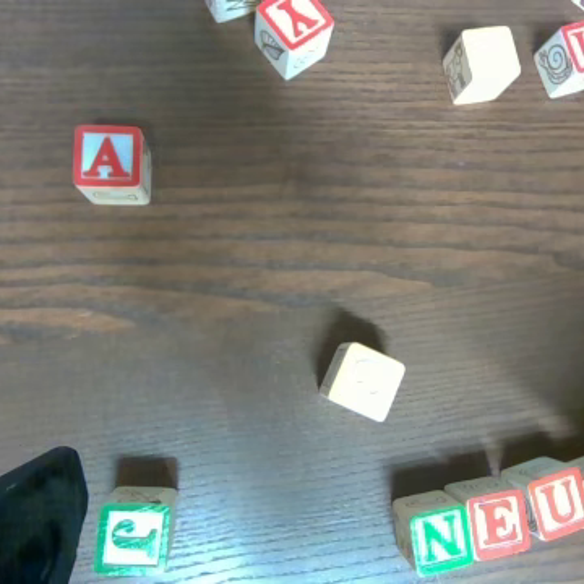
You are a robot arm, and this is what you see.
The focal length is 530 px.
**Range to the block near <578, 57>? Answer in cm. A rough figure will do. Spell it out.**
thirty centimetres

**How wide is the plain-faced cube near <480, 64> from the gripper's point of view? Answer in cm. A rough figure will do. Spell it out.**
four centimetres

